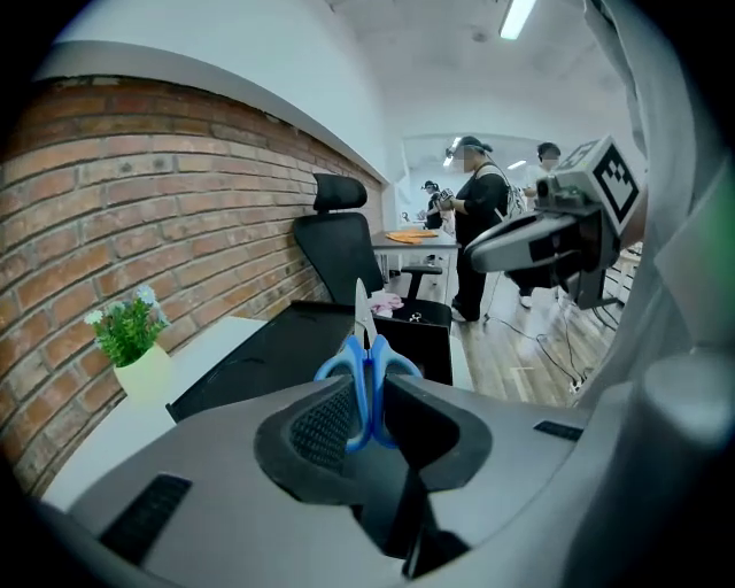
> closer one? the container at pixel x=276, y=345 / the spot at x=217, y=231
The container at pixel x=276, y=345
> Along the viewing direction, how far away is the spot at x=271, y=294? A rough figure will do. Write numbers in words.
Twenty-five inches
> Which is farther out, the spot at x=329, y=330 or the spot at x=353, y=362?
The spot at x=329, y=330
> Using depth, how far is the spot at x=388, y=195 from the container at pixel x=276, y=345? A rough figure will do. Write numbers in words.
One hundred seven inches
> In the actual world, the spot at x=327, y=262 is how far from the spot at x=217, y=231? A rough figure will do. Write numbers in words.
Nineteen inches
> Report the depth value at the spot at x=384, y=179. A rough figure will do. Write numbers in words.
Eighty-one inches
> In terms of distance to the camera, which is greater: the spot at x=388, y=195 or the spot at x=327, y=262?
The spot at x=388, y=195
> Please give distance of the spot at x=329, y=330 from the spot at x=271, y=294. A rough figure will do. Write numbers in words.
Twenty inches
